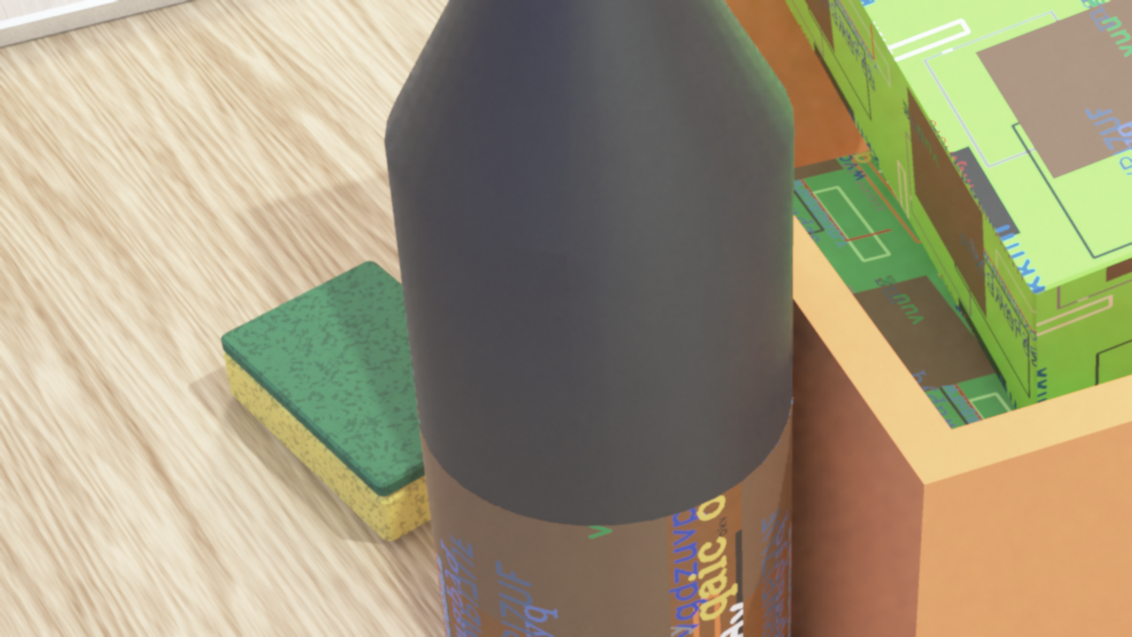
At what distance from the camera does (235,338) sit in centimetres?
80.3

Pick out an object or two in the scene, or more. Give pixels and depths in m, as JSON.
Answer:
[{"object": "sponge", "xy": [340, 392], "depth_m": 0.780}]

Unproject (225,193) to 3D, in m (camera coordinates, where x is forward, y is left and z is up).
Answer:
(0.906, 0.124, 0.046)

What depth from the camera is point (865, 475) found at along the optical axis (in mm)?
566

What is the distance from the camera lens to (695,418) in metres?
0.53

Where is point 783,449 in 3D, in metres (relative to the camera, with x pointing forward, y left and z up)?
(0.572, -0.050, -0.030)

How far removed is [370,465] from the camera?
2.472ft

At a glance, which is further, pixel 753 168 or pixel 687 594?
pixel 687 594

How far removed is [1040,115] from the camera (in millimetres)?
647

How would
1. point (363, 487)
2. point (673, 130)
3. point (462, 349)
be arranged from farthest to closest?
point (363, 487)
point (462, 349)
point (673, 130)

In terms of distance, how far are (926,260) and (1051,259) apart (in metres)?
0.12

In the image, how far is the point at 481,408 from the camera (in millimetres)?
536

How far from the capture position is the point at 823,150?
33.68 inches

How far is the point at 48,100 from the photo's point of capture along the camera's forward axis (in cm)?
95.7

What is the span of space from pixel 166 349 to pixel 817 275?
321 millimetres

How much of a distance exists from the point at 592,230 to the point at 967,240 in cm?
19.5

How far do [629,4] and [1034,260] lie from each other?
176mm

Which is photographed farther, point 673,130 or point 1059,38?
point 1059,38
